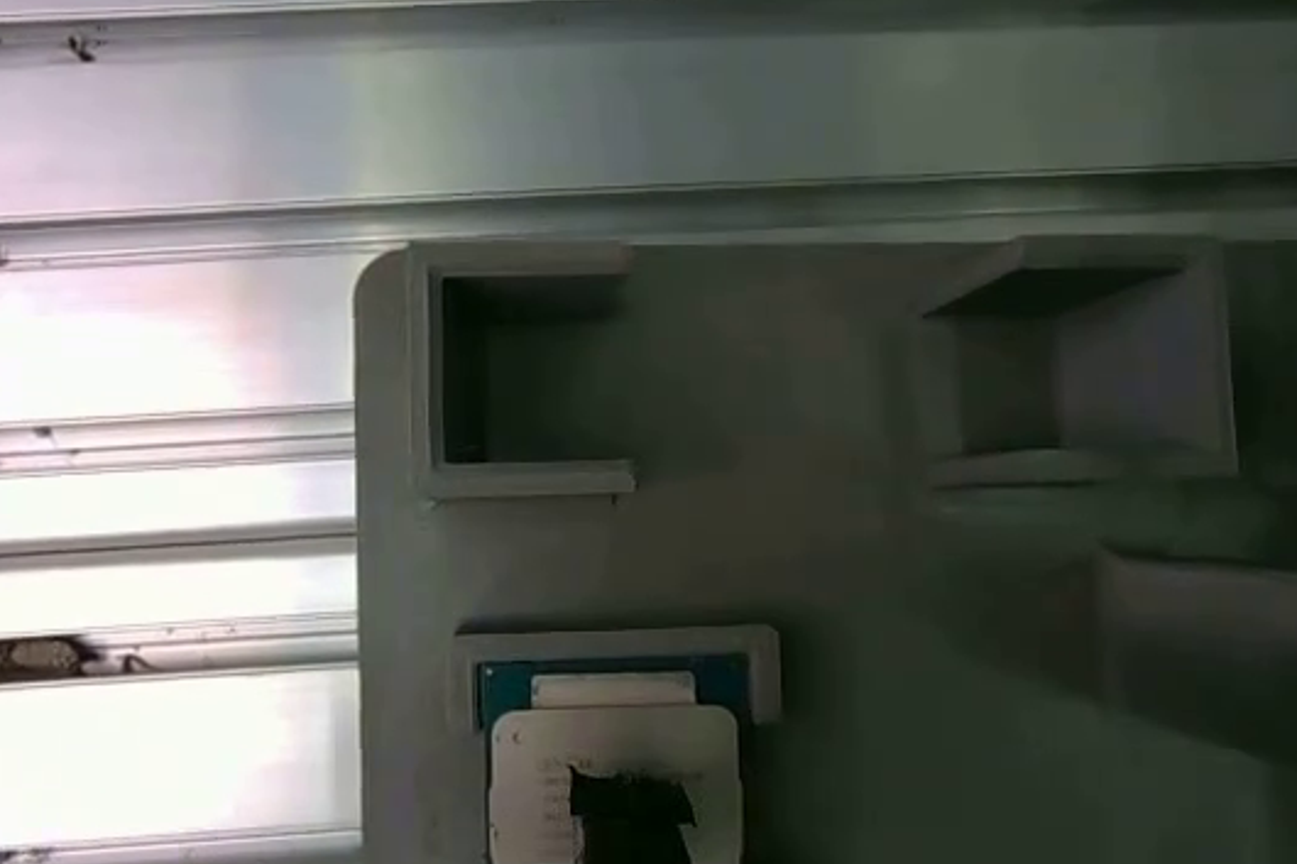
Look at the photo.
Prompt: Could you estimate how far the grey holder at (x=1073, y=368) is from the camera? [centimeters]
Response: Approximately 18.1cm.

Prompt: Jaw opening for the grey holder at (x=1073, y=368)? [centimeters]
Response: About 5.0cm, judging by the image.

